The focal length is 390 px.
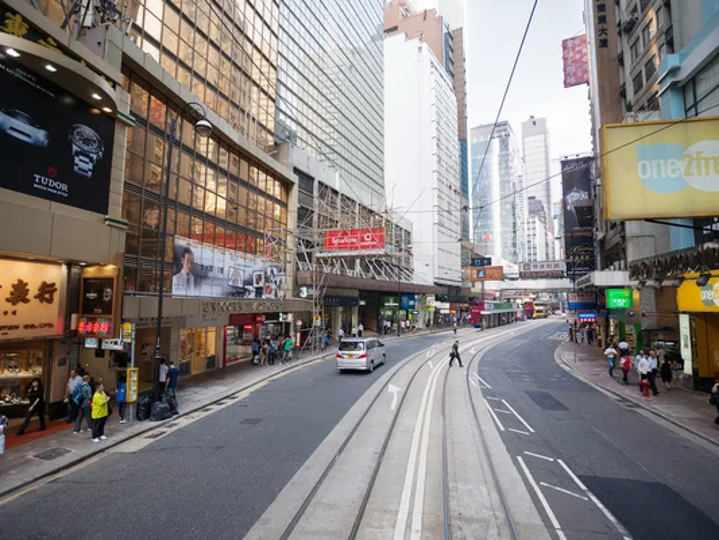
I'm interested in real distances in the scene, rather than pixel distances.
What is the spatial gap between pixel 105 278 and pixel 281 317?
1618 centimetres

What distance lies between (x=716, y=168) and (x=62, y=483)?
54.4 feet

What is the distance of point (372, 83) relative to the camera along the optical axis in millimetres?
61787

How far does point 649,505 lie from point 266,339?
2258cm

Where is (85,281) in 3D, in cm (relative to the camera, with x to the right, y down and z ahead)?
(-896, 38, 1279)

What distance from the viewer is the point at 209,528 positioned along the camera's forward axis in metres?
6.16

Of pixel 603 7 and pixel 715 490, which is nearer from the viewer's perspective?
pixel 715 490

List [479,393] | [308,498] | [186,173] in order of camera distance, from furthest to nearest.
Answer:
1. [186,173]
2. [479,393]
3. [308,498]

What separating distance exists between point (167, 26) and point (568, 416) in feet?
80.9

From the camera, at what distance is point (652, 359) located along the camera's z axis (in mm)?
16400

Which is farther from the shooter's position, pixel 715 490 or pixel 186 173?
pixel 186 173

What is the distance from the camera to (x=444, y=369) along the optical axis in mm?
22713

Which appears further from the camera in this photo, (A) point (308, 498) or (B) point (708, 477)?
(B) point (708, 477)

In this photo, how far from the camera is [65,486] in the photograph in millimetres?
7792

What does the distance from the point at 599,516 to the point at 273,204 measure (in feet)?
85.9

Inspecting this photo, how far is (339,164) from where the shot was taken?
47214 millimetres

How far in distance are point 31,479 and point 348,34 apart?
5750cm

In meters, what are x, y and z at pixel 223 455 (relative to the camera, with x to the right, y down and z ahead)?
(-3.25, 4.43, 9.34)

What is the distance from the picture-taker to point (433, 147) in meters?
74.5

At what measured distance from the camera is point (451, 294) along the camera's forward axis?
7216 centimetres

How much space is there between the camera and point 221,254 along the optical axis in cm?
2209

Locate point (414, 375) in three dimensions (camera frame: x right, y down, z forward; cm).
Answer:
(286, 549, 2032)

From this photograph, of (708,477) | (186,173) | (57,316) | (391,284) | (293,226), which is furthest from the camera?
(391,284)
